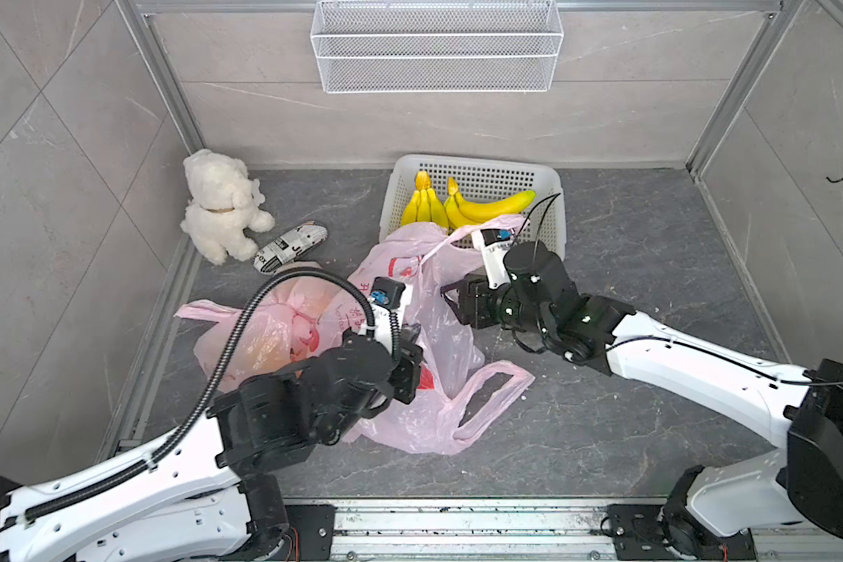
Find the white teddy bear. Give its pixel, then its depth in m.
(223, 217), 0.994 m
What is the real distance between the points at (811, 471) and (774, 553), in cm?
45.1
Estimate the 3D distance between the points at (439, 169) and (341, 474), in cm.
61.5
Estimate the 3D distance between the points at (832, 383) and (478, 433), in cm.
45.6
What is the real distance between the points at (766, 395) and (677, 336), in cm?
9.7
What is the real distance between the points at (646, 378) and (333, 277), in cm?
35.5
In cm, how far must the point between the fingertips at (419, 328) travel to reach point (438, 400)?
11.7
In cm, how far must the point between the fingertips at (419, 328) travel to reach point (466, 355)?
13.0
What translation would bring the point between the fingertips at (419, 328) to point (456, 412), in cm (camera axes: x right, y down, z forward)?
5.3, 12.1, 2.0
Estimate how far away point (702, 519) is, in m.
0.625
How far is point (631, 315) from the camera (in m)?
0.586
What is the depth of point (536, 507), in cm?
78.4
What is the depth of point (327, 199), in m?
1.172
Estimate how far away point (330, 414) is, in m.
0.506
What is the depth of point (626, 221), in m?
1.131
